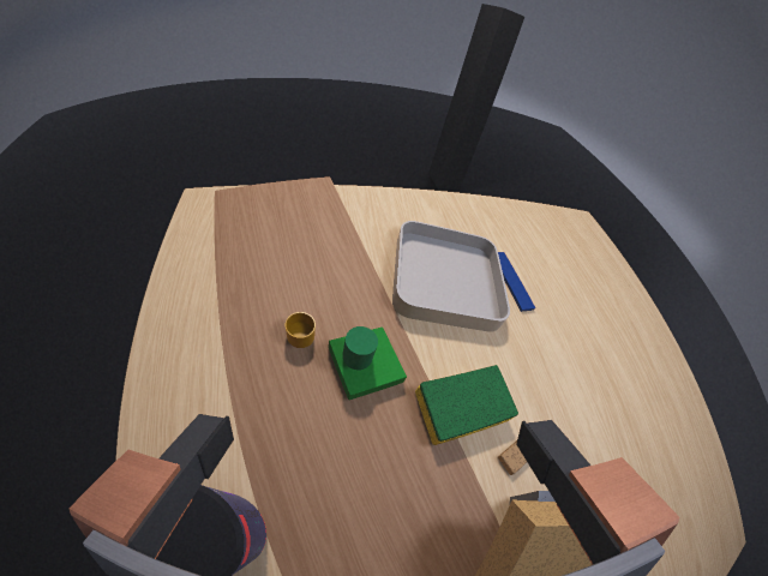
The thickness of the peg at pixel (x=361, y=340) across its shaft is 3.3 cm.
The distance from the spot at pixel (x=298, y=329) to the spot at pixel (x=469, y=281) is 26.1 cm.
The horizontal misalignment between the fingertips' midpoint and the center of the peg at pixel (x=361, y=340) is 14.0 cm.
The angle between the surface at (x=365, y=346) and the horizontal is 1°.
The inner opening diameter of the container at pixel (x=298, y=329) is 3.2 cm.
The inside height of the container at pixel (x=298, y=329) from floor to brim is 1.9 cm.
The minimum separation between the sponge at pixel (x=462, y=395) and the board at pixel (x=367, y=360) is 1.6 cm.
